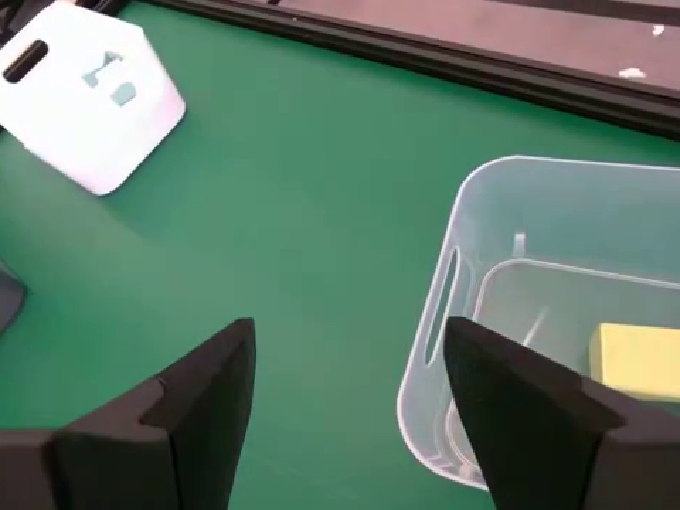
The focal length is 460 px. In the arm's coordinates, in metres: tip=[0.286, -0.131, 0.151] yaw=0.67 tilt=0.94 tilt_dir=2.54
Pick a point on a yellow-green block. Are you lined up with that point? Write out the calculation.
Yellow-green block: at (679, 370)
Spot straight below the gripper: (405, 402)
Error right in the image: about 0.103 m
Error up in the image: about 0.015 m
Image right, in the arm's axes = (cos(yaw), sin(yaw)) = (cos(0.67), sin(0.67)) = (0.784, 0.621)
Image up, in the arm's axes = (-sin(yaw), cos(yaw)) = (-0.621, 0.784)
Move = error right * image right + error up * image up = 0.103 * (0.784, 0.621) + 0.015 * (-0.621, 0.784) = (0.071, 0.076) m
Goal = tip + move = (0.286, -0.131) + (0.071, 0.076) = (0.357, -0.055) m
Distance to move = sqrt(0.071^2 + 0.076^2) = 0.104 m
Lined up (within 0.02 m)? 0.104 >= 0.02, so no
